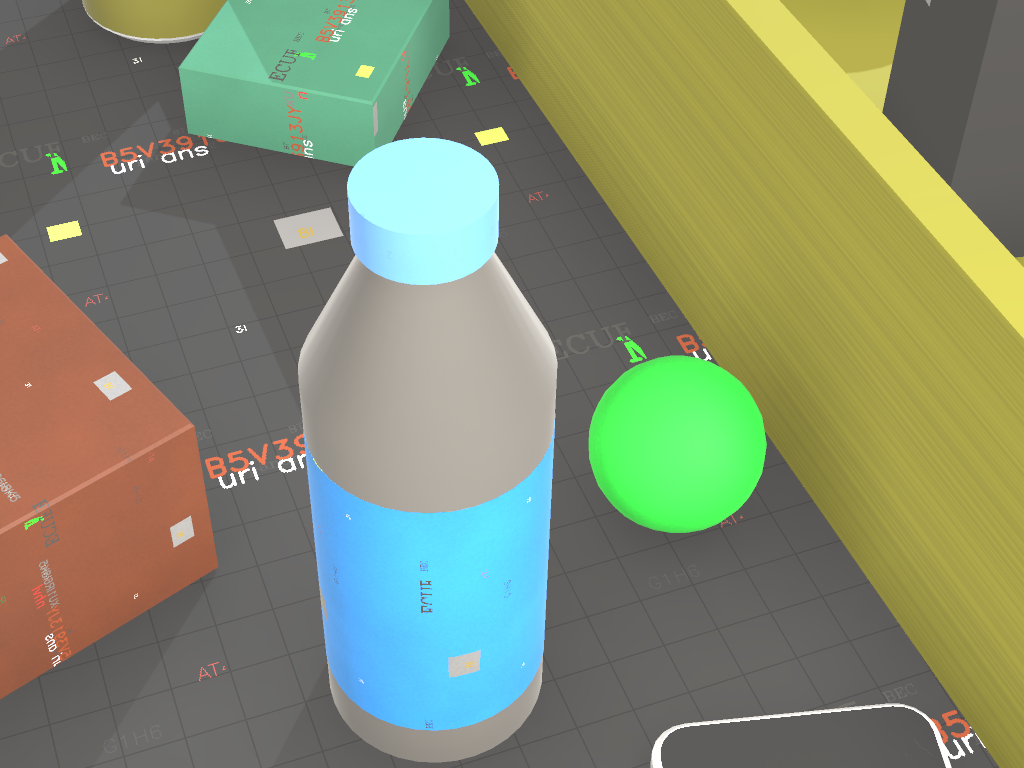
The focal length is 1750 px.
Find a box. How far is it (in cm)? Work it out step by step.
Position in the image: (312, 73)
Endpoints: (181, 83), (423, 83)
Apparent span = 423 - 181 = 242 px
Real span: about 8.8 cm
Distance = focal length * real span / apparent span = 1750 * 8.8 / 242 = 63.6 cm
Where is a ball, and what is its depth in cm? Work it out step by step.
Position in the image: (677, 444)
Endpoints: (615, 381), (739, 506)
Apparent span = sqrt((739 - 615)^2 + (506 - 381)^2) = 176 px
Real span: about 4.8 cm
Distance = focal length * real span / apparent span = 1750 * 4.8 / 176 = 47.7 cm
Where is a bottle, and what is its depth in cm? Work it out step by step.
Position in the image: (430, 462)
Endpoints: (305, 450), (553, 450)
Apparent span = 553 - 305 = 248 px
Real span: about 5.5 cm
Distance = focal length * real span / apparent span = 1750 * 5.5 / 248 = 38.8 cm
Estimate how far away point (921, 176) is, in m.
0.422
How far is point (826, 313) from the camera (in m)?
0.468
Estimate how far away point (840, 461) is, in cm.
48.4
